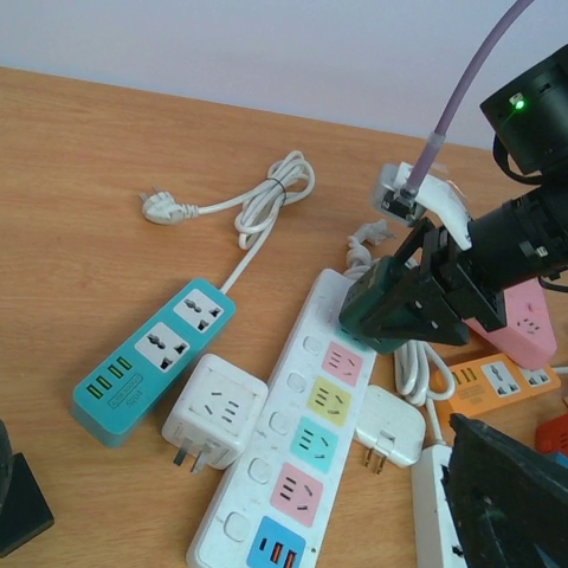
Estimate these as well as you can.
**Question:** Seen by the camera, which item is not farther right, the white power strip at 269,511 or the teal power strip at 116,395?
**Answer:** The teal power strip

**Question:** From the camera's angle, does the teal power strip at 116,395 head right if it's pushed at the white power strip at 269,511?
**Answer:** Yes

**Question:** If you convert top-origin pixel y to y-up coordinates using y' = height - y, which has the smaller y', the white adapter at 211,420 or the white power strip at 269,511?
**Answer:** The white power strip

